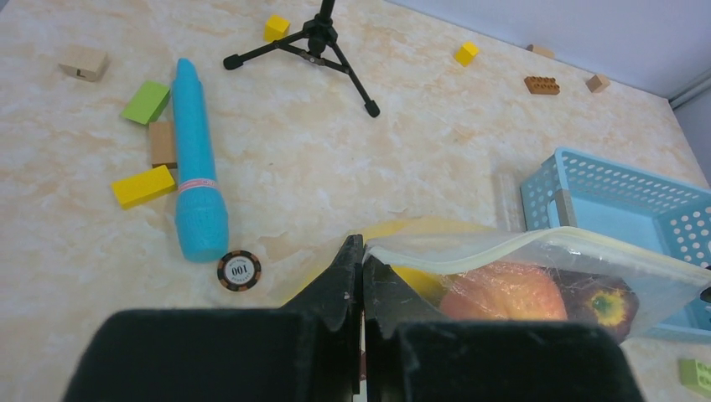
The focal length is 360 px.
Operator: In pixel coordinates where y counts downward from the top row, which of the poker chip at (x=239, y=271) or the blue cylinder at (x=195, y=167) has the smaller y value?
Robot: The blue cylinder.
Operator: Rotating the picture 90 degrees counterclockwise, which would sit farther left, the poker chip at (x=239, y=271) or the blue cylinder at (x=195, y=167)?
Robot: The blue cylinder.
